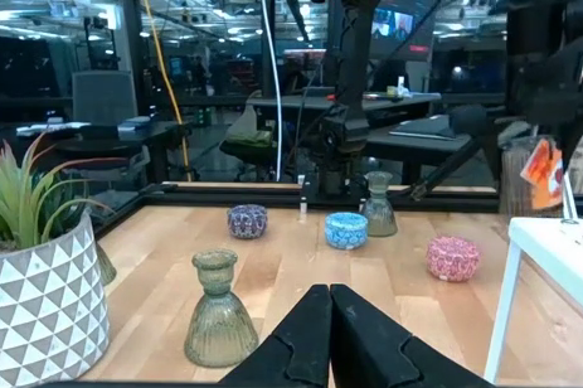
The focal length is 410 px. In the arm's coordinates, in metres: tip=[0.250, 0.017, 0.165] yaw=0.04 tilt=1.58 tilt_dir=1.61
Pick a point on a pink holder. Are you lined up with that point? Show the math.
Pink holder: at (453, 256)
Spot straight below the gripper: below the image
Error right in the image ≈ 0.192 m
Error up in the image ≈ 0.359 m
Image right, in the arm's axes = (cos(yaw), sin(yaw)) = (cos(0.04), sin(0.04)) = (0.999, 0.040)
Image up, in the arm's axes = (-sin(yaw), cos(yaw)) = (-0.040, 0.999)
Move = error right × image right + error up × image up = 0.192 × (0.999, 0.040) + 0.359 × (-0.040, 0.999) = (0.177, 0.366) m
Target = tip + move = (0.250, 0.017) + (0.177, 0.366) = (0.427, 0.383) m
Length of the move = √(0.177² + 0.366²) = 0.407 m
Lined up (within 0.02 m)? 0.407 ≥ 0.02, so no
